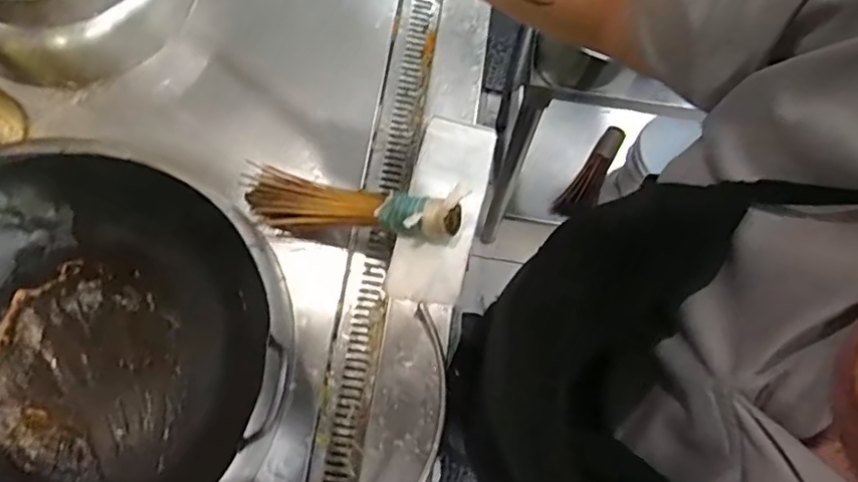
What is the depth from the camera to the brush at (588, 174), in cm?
134.2
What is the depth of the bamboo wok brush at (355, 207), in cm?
74.6
